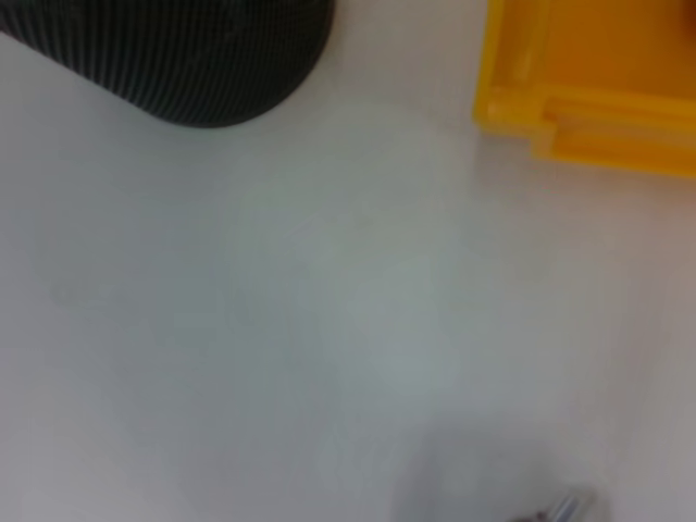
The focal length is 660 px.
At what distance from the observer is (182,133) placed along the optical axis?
210mm

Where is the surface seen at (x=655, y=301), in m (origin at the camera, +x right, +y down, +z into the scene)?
(0.086, 0.011, 0.190)

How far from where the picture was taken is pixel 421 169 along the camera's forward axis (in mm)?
200

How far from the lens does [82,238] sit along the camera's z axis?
0.698 feet

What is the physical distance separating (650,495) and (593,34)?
0.134 meters

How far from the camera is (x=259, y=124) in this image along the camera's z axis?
0.207 meters

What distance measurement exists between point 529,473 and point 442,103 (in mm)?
112

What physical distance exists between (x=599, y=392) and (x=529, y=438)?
2.4cm

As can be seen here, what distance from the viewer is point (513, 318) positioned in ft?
0.640

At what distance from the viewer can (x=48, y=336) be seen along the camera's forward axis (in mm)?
213

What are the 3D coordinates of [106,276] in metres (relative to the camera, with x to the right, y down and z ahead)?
(-0.079, 0.004, 0.212)

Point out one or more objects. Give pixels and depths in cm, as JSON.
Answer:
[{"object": "trash can", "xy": [593, 94], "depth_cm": 13.5}, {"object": "pen holder", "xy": [184, 54], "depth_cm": 15.1}]

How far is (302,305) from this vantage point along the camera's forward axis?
0.203 m

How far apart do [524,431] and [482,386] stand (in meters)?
0.017

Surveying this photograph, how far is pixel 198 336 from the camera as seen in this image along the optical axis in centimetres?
20.7
